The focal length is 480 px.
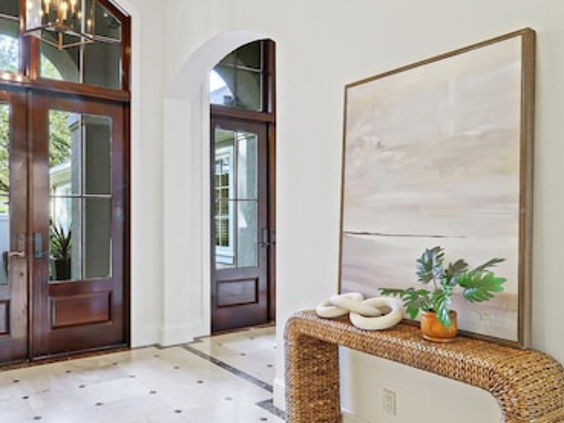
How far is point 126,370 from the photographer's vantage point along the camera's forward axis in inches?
155

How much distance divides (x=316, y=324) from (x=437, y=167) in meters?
0.98

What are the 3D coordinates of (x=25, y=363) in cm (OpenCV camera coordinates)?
(-225, 134, 393)

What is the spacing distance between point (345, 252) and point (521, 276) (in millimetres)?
961

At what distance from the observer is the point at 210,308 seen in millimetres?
5170

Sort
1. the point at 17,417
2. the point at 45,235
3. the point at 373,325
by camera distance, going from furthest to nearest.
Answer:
the point at 45,235, the point at 17,417, the point at 373,325

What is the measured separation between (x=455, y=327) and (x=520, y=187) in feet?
2.08

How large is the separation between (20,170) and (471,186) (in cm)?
356

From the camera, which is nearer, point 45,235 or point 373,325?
point 373,325

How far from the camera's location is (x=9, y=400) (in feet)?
10.4

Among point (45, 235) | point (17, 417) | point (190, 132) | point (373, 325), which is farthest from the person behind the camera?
point (190, 132)

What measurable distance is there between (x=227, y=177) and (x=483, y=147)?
3.56 metres

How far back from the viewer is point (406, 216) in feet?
8.27

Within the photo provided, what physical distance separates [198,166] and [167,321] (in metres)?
1.63

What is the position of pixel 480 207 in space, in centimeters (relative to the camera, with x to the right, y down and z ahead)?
(84, -1, 222)

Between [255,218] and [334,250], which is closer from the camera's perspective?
[334,250]

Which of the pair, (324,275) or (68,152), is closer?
(324,275)

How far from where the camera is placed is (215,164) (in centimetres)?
534

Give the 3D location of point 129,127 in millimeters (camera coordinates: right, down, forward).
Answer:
(-1522, -828, 4630)

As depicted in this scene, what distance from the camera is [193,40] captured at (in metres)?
4.29

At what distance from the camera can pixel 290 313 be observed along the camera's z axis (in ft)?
10.8

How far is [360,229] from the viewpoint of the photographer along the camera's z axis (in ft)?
9.04

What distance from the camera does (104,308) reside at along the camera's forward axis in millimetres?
4486
